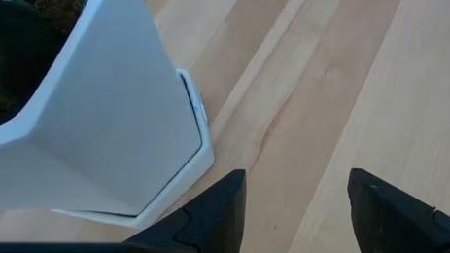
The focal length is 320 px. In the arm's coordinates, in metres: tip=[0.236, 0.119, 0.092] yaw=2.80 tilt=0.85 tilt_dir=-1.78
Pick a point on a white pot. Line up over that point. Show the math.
White pot: pixel (100, 153)
Spot straight below the gripper: (311, 237)
Offset right in the picture ≈ -0.082 m
Offset up in the picture ≈ 0.019 m
Picture right, in the arm's axes = (cos(yaw), sin(yaw)) = (cos(2.80), sin(2.80)) = (-0.942, 0.335)
Picture up, in the arm's axes = (-sin(yaw), cos(yaw)) = (-0.335, -0.942)
Move = offset right × picture right + offset up × picture up = -0.082 × (-0.942, 0.335) + 0.019 × (-0.335, -0.942) = (0.071, -0.045) m
Target = tip + move = (0.236, 0.119) + (0.071, -0.045) = (0.307, 0.074) m
Length of the move = √(0.071² + (-0.045)²) = 0.084 m
Already lined up (within 0.02 m)? 0.084 ≥ 0.02, so no
